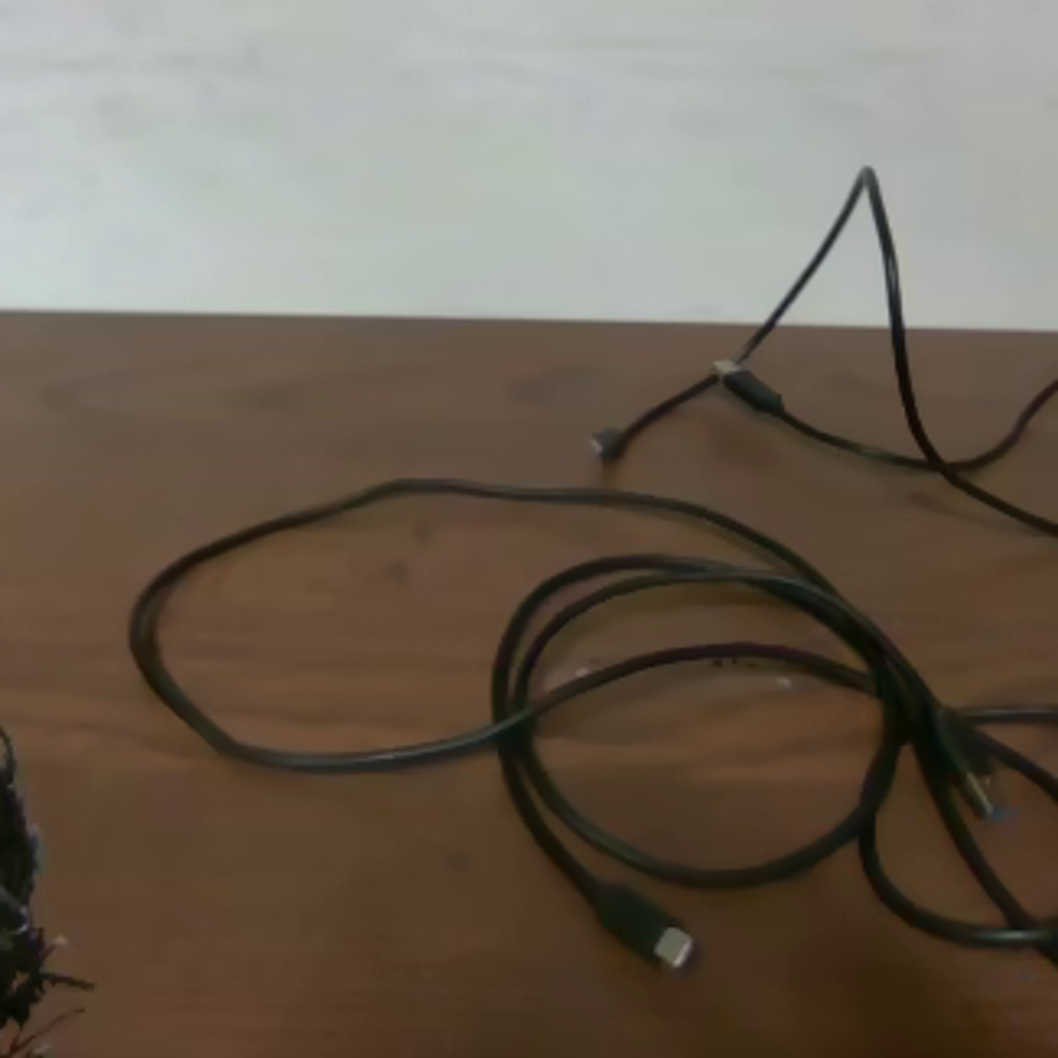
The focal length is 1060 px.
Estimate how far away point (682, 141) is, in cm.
56.9
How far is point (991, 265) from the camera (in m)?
0.601
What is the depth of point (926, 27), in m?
0.543
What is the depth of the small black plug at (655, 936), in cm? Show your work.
Physical size ~ 2.8 cm
Edges: (598, 893), (689, 962)
Size in the image = sqrt((689 - 598)**2 + (962 - 893)**2) = 114 px
Depth = focal length * physical size / size in the image = 1060 * 2.8 / 114 = 26.0 cm
